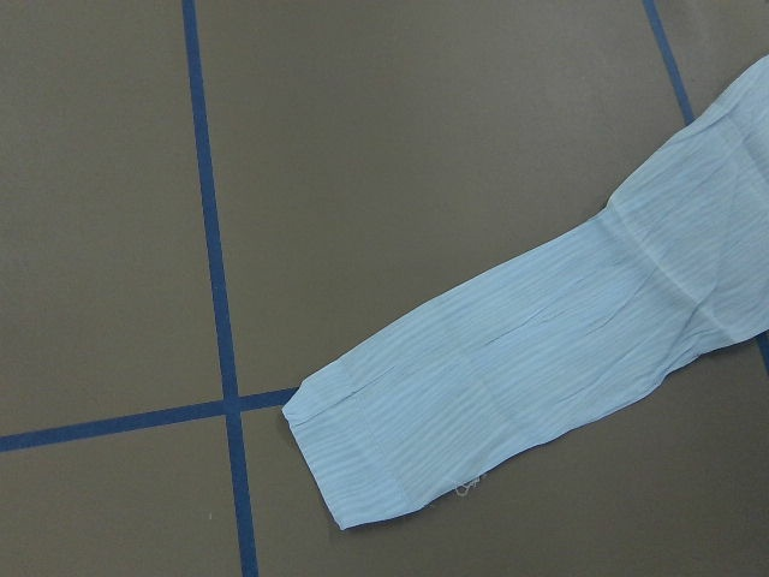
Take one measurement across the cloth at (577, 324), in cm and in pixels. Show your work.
Real span ~ 13.2 cm
Endpoints: (527, 253), (631, 401)
Span in pixels = sqrt((631 - 527)**2 + (401 - 253)**2) = 181 px
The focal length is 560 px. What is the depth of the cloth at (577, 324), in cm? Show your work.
Depth = focal length * real span / span in pixels = 560 * 13.2 / 181 = 40.8 cm
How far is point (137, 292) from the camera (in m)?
0.39
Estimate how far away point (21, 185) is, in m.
0.41
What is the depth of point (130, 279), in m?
0.40
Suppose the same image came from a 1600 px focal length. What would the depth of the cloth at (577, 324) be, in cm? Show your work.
Depth = focal length * real span / span in pixels = 1600 * 13.2 / 181 = 116.7 cm
